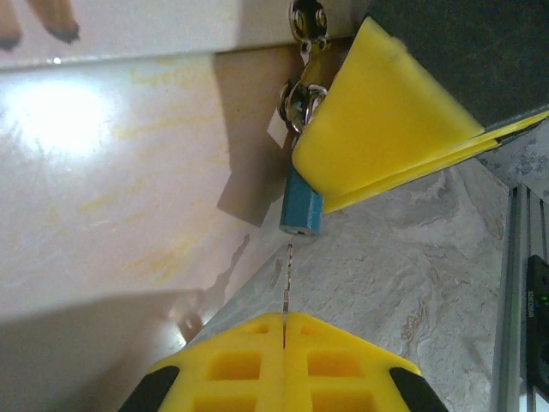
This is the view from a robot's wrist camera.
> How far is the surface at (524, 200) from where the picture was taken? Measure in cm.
Somewhere near 56.2 cm.
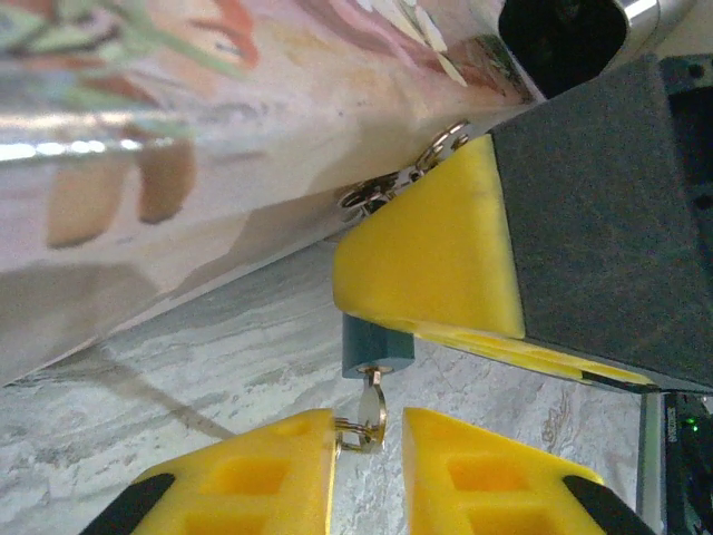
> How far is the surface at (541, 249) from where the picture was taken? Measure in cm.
Somewhere near 7.3 cm.
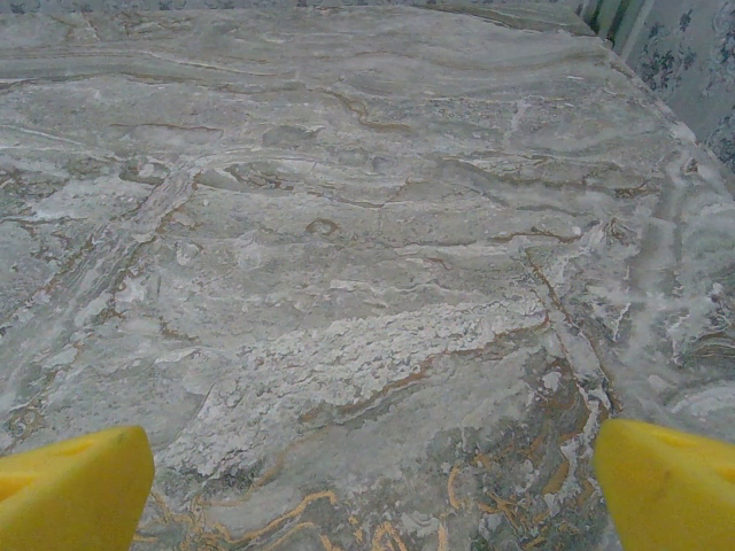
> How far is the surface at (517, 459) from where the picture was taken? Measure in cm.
Somewhere near 14.8 cm.
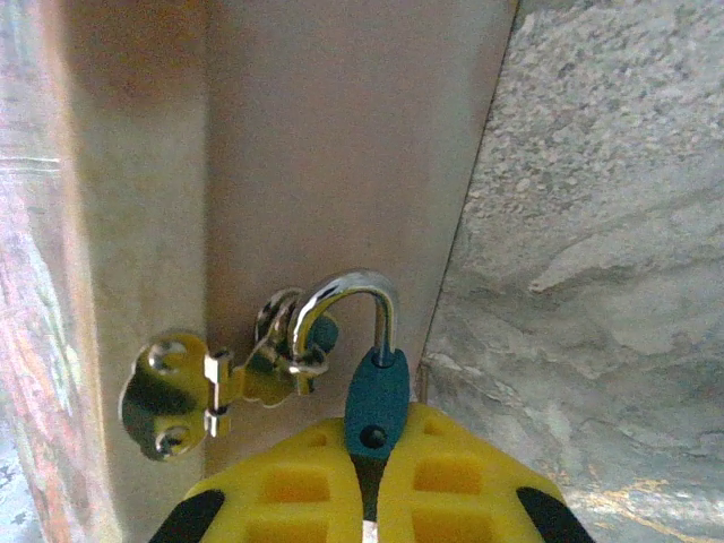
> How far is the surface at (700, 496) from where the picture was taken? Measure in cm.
Somewhere near 8.6 cm.
